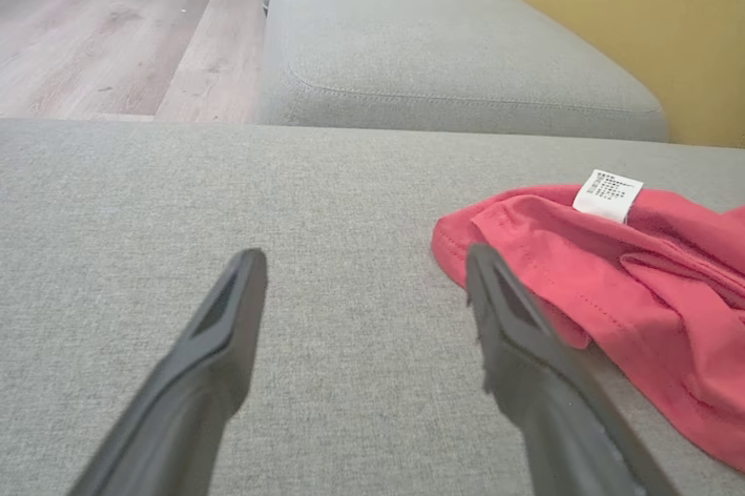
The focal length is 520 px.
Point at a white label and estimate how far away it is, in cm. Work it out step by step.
Position in the image: (608, 193)
Endpoints: (582, 188), (633, 203)
Span in pixels = sqrt((633 - 582)^2 + (203 - 188)^2) = 53 px
Actual span: about 2.5 cm
Depth = focal length * actual span / span in pixels = 520 * 2.5 / 53 = 24.5 cm
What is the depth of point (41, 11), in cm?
179.0
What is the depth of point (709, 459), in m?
0.208
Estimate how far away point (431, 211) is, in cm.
32.6
